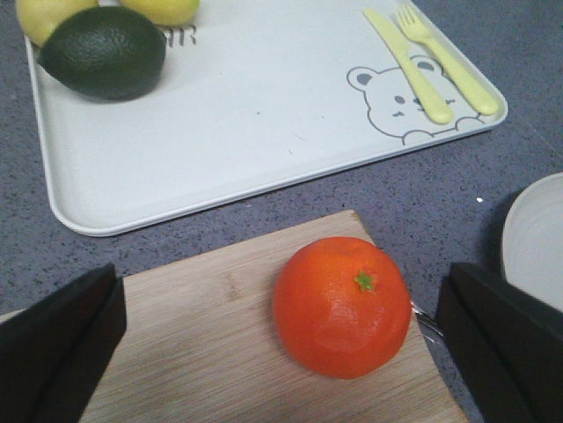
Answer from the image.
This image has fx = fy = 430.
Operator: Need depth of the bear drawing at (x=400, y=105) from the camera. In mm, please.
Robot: 384 millimetres from the camera.
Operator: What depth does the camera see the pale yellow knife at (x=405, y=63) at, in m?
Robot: Looks like 0.415 metres.
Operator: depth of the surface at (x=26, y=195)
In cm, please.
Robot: The surface at (x=26, y=195) sits about 28.8 centimetres away.
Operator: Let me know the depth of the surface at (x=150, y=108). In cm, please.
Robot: Close to 34.5 centimetres.
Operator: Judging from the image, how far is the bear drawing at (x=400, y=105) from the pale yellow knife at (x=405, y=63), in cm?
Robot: About 5.7 centimetres.
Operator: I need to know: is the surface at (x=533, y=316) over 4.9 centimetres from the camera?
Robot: yes
